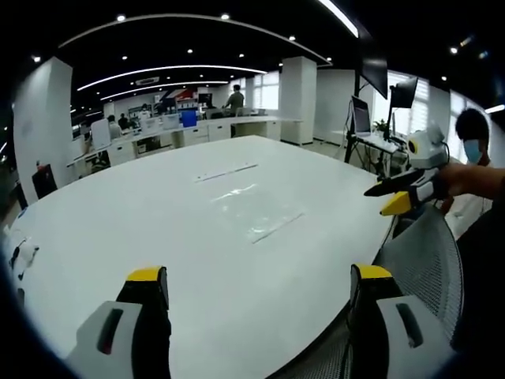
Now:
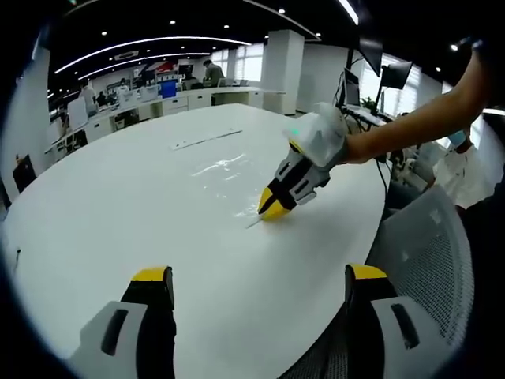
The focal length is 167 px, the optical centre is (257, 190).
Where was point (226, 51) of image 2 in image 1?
[243, 80]
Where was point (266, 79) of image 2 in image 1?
[283, 107]
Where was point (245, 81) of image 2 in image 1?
[263, 110]
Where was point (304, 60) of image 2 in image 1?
[318, 86]
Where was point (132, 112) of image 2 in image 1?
[153, 138]
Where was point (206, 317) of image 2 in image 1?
[216, 318]
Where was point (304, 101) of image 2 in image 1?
[320, 128]
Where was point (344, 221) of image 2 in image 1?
[345, 245]
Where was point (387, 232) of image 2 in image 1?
[386, 254]
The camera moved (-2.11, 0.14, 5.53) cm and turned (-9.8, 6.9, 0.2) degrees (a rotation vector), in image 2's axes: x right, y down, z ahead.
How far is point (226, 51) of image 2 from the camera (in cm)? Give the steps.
In image 1: (243, 80)
Lens distortion: too large to triangulate
Estimated depth ≈ 463.8 cm
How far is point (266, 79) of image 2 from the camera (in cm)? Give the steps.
In image 1: (283, 107)
Lens distortion: too large to triangulate
Estimated depth ≈ 378.8 cm
